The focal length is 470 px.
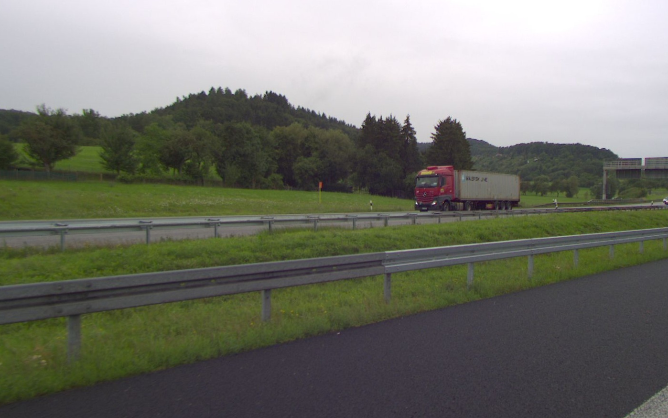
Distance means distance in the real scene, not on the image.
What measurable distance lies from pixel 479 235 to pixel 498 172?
1357 inches

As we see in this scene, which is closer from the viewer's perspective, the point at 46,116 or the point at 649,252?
the point at 649,252

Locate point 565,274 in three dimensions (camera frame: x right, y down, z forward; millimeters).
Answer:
(4635, 1259, 9346)

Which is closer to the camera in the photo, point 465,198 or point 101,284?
point 101,284

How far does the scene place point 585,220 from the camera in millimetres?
18893

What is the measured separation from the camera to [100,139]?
56.2m

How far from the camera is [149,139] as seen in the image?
63072 millimetres

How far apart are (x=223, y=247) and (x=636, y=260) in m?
9.90

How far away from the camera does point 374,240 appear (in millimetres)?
11003

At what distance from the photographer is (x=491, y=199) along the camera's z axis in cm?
4521

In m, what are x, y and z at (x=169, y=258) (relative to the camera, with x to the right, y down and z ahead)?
(-2.79, 0.82, 8.24)

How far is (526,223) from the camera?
16.2m

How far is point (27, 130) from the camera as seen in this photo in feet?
141

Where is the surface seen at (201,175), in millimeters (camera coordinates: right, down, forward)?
(-17988, -4411, 65515)

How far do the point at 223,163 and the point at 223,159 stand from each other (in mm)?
680

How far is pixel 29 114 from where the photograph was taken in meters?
48.9

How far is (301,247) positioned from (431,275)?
2775 mm

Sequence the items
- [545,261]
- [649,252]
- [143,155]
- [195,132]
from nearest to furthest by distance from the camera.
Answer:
[545,261], [649,252], [143,155], [195,132]

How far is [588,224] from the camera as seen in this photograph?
61.6 ft

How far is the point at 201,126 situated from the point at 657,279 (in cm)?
6641

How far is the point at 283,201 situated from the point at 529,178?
2616 centimetres

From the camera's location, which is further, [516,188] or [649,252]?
[516,188]

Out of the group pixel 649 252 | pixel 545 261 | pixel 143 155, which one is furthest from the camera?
pixel 143 155
